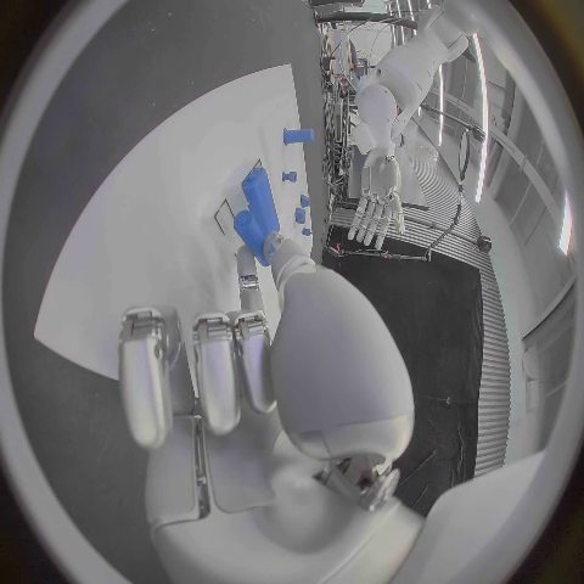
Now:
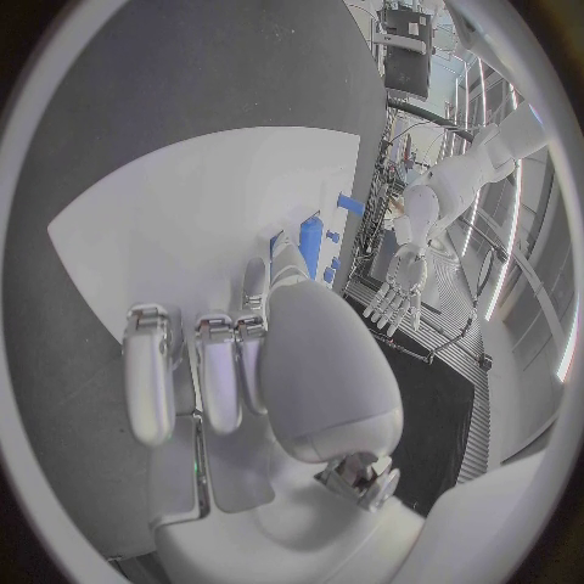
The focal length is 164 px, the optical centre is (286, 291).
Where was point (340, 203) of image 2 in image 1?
[287, 140]
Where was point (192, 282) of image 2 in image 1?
[158, 295]
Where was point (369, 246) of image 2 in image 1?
[340, 168]
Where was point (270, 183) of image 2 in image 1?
[198, 162]
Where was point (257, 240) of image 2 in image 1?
[202, 222]
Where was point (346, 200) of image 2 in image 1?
[293, 134]
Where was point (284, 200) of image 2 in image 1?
[219, 169]
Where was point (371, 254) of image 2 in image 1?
[344, 176]
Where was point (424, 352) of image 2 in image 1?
[420, 251]
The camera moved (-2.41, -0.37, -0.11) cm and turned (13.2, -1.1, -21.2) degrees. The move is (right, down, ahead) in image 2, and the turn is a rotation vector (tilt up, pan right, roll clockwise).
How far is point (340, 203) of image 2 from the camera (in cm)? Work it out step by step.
Same point in image 1: (287, 140)
Lens distortion: too large to triangulate
Depth by eye ≈ 23.6 cm
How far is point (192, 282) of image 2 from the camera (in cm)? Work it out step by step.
Same point in image 1: (158, 295)
Lens distortion: too large to triangulate
Depth by eye ≈ 9.6 cm
